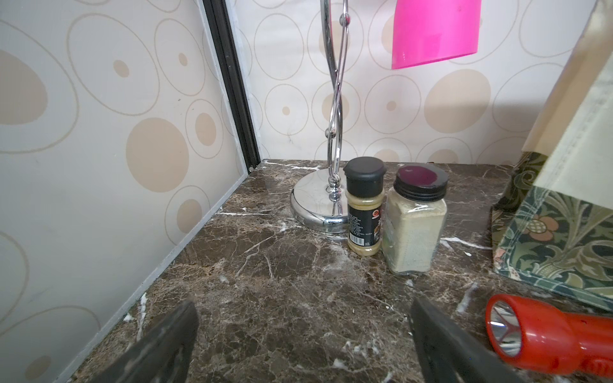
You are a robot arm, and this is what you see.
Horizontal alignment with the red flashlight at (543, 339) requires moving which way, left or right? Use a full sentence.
To line up with the red flashlight at (543, 339), the gripper must shift right.

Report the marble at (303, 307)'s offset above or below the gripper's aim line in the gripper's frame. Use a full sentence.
The gripper's vertical error to the marble at (303, 307), expressed in its own frame, is 10.6 centimeters down.

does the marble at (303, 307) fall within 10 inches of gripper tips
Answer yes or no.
Yes.

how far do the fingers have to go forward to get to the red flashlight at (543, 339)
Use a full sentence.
Looking down the gripper's axis, the fingertips are behind the red flashlight at (543, 339) by 2.4 centimeters.

